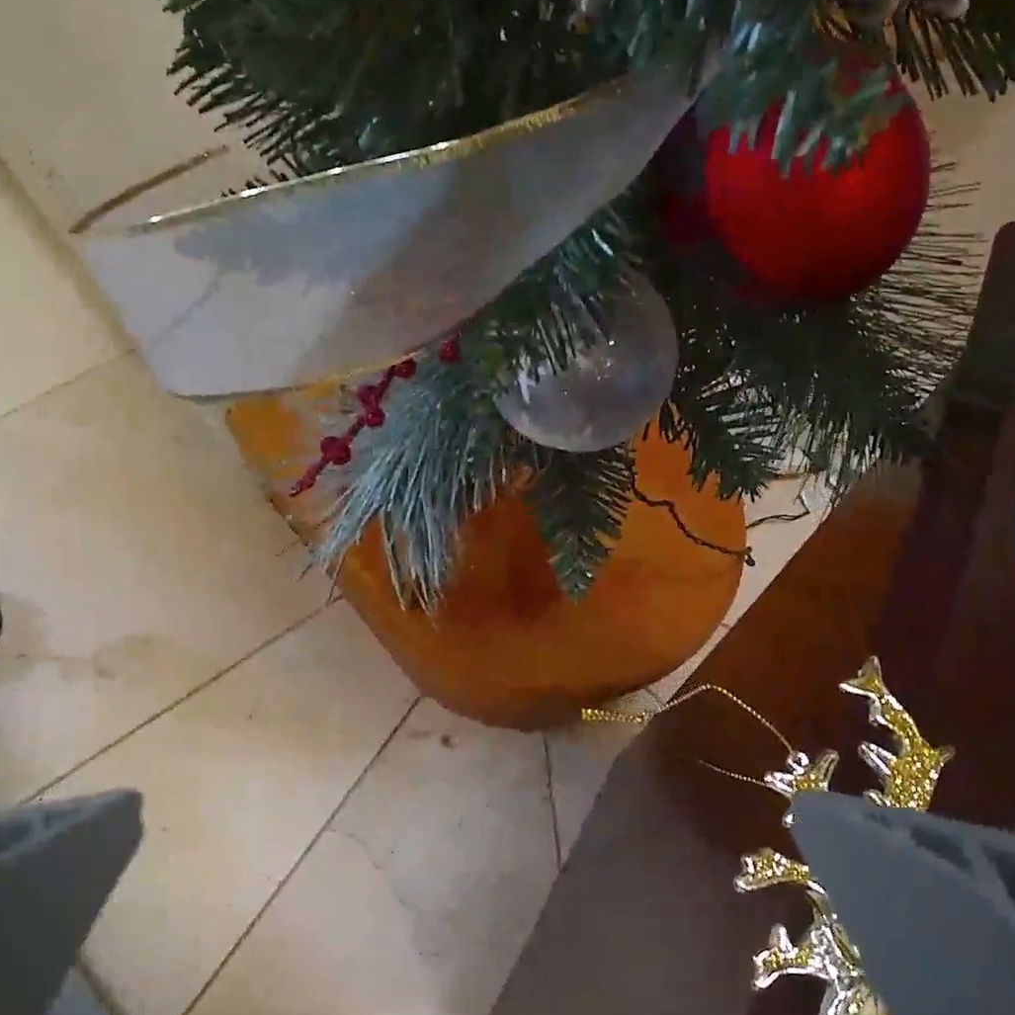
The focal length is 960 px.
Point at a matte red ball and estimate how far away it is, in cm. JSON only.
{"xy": [815, 230], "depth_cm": 25.3}
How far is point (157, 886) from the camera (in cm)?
83.6
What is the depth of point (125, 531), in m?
0.997
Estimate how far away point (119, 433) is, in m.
1.052
